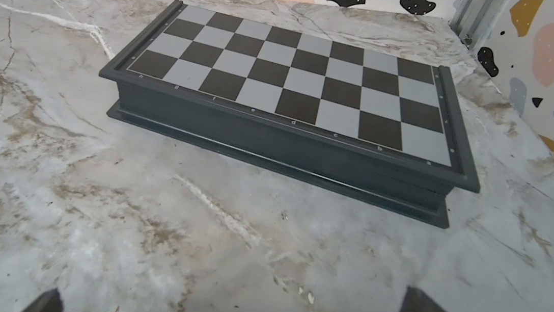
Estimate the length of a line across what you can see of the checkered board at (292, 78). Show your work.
True size ~ 22.1 cm
Edges: (151, 41), (441, 118)
Size in pixels = sqrt((441 - 151)**2 + (118 - 41)**2) = 300 px
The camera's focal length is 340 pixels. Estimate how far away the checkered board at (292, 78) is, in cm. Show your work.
Distance = focal length * true size / size in pixels = 340 * 22.1 / 300 = 25.0 cm
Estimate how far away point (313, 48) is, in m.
0.288
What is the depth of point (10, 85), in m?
0.279
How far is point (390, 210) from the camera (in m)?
0.224
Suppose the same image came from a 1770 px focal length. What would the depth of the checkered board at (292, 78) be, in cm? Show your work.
Distance = focal length * true size / size in pixels = 1770 * 22.1 / 300 = 130.4 cm
